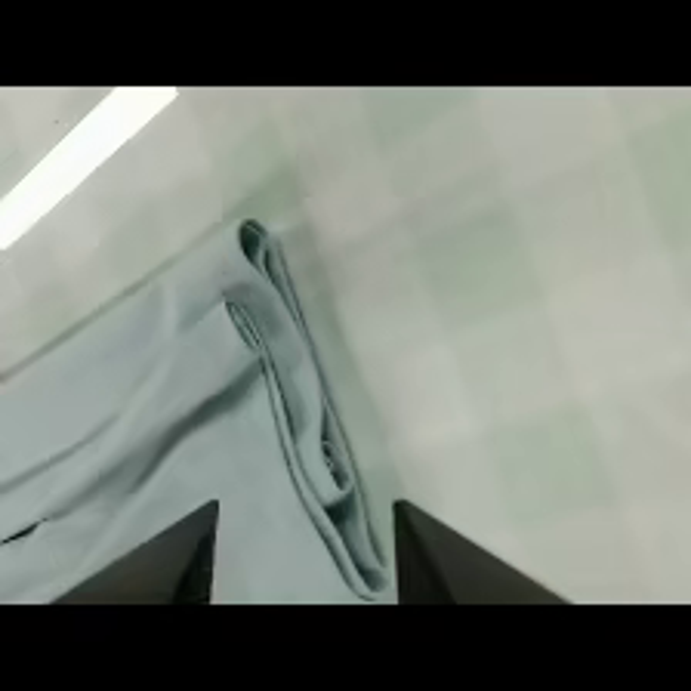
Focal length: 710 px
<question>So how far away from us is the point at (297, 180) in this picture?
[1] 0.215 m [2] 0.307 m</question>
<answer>[2]</answer>
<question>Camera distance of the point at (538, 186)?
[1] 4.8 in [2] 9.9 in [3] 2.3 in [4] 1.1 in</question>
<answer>[2]</answer>
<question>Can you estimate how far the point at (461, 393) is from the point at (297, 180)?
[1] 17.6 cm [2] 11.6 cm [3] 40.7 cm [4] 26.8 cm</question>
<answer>[2]</answer>
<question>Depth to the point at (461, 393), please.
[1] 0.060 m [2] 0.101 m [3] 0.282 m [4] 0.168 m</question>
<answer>[3]</answer>
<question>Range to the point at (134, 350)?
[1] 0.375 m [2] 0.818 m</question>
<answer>[1]</answer>
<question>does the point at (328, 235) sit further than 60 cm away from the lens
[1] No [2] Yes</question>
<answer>[1]</answer>
